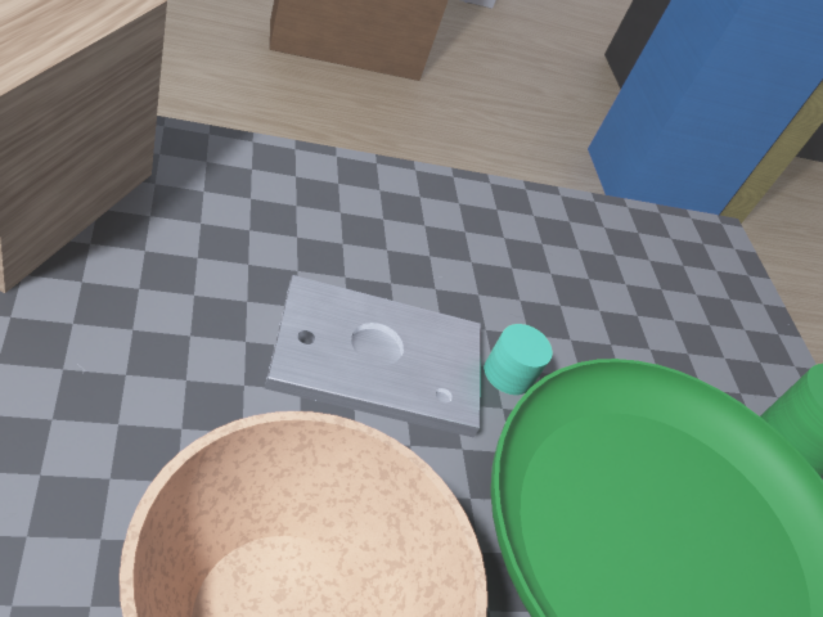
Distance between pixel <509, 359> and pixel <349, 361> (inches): 3.5 in
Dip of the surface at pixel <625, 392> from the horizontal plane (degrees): 34 degrees
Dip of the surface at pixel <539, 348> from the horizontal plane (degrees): 0 degrees
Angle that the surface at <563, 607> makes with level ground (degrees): 0 degrees
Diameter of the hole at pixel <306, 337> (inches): 0.4 in
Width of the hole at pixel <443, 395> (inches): 0.4 in
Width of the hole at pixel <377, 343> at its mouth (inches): 1.2 in
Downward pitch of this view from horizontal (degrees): 45 degrees
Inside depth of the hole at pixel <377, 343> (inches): 0.2 in
